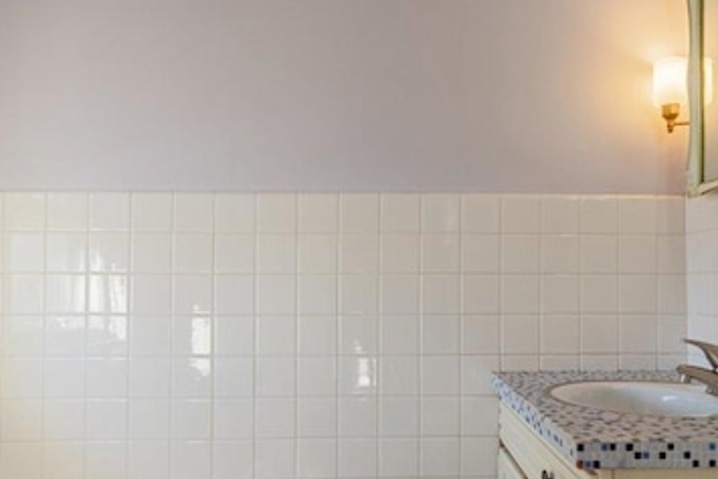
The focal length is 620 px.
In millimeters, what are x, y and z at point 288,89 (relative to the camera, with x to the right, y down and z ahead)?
(-203, -446, 1940)

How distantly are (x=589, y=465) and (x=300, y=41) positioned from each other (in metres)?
1.48

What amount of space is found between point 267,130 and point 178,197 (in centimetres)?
33

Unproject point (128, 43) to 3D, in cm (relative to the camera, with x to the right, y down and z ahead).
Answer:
(-67, -58, 198)

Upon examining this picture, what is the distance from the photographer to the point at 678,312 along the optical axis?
1.81m

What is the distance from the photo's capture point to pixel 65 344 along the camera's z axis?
192 cm

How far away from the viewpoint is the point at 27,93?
1.99 m

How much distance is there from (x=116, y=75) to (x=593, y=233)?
59.4 inches

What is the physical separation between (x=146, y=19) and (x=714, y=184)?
1716mm

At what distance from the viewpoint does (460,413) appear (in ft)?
5.97

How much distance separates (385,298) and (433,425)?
0.41 m

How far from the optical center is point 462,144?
6.22 feet

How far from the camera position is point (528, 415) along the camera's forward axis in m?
1.31

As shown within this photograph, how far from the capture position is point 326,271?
6.18 ft

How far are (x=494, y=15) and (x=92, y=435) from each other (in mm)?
1735

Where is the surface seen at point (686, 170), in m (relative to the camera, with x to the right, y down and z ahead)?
(1.00, -0.21, 1.81)

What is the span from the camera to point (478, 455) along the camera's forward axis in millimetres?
1803

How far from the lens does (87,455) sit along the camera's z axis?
188 cm
